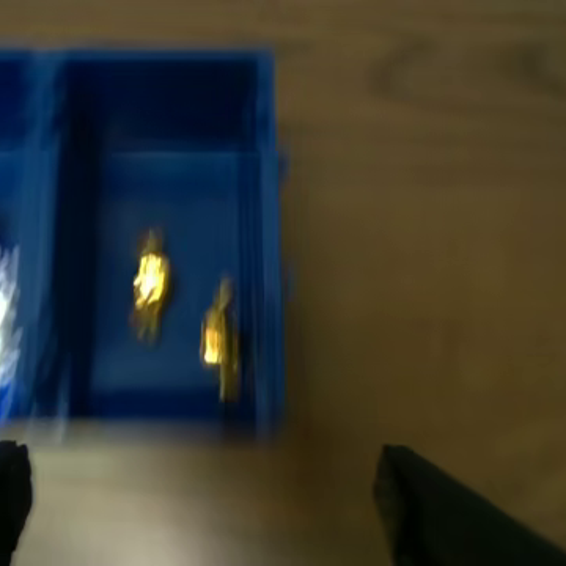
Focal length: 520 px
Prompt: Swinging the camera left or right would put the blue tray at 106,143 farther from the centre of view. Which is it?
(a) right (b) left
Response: (a)

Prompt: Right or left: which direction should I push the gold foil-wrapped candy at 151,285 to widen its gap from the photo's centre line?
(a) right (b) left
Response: (b)

